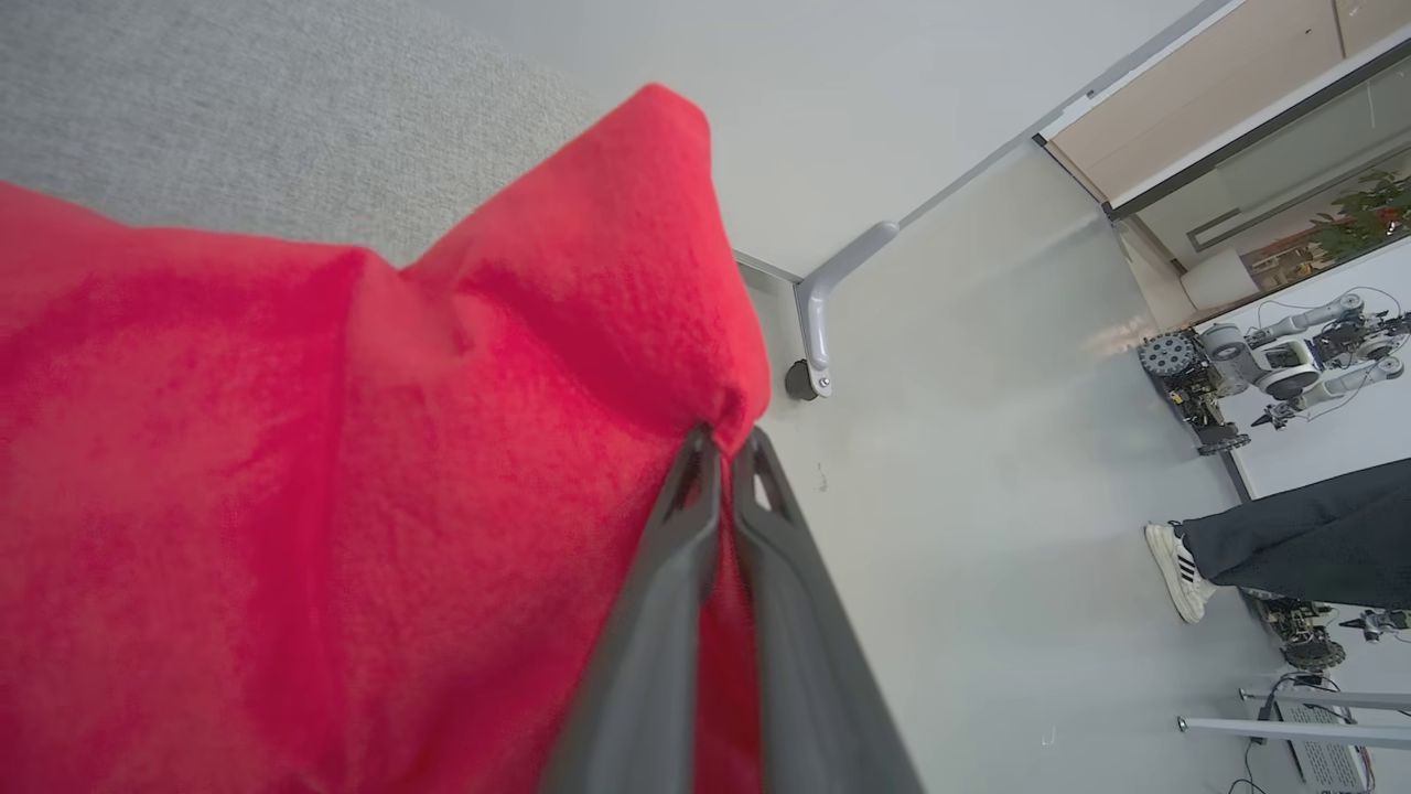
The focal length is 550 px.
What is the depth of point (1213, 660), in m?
1.64
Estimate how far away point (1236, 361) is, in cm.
233.4
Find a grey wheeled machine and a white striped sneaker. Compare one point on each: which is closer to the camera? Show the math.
Grey wheeled machine: pixel (1269, 360), depth ~ 229.0 cm
White striped sneaker: pixel (1176, 571), depth ~ 163.1 cm
Comparison: 163.1 < 229.0
Answer: white striped sneaker
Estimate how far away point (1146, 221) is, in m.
3.60
